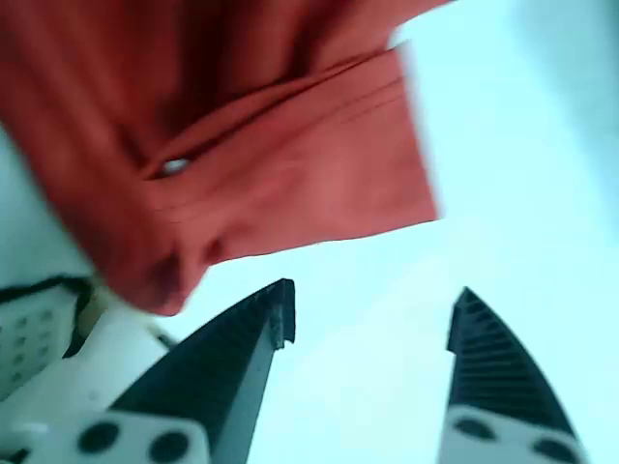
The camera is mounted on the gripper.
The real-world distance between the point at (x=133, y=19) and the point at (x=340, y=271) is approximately 13.6 cm.
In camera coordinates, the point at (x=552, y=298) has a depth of 23.4 cm.
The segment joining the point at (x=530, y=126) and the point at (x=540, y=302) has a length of 9.5 cm.
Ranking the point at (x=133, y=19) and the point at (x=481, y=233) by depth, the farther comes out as the point at (x=481, y=233).
